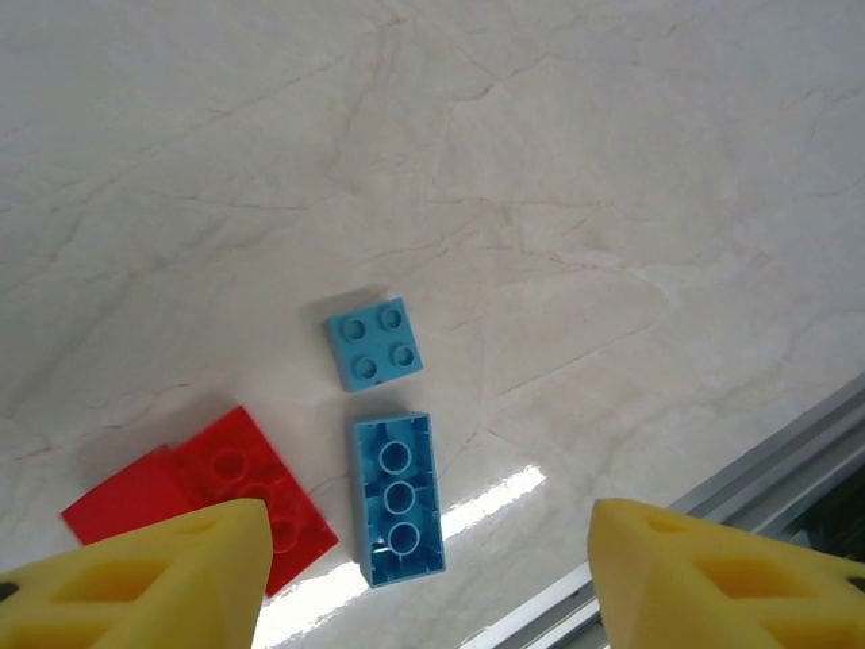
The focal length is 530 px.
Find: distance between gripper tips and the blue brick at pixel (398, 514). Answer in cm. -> The fingertips are 12.3 cm from the blue brick at pixel (398, 514).
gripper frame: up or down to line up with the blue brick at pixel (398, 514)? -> In the gripper's own frame, the vertical direction toward the blue brick at pixel (398, 514) is down.
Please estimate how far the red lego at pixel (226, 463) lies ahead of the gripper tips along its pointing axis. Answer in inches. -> The red lego at pixel (226, 463): 3.3 in.
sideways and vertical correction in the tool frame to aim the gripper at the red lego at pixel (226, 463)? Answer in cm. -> In the end effector's frame, pointing the fingers straight at the red lego at pixel (226, 463) calls for a shift of 7.3 cm left and 5.6 cm down.
